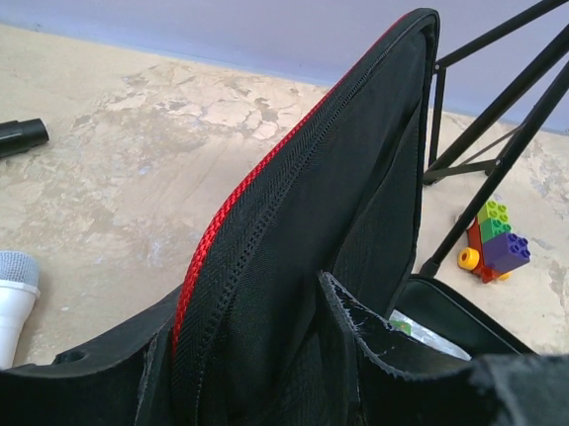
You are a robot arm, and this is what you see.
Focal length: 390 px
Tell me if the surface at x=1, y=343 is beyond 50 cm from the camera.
Nope
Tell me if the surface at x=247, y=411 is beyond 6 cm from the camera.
Yep
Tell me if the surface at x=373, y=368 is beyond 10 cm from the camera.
Nope
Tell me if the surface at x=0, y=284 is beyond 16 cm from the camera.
Yep
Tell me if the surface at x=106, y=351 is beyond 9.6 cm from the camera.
Nope
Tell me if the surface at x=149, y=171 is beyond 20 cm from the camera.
Yep
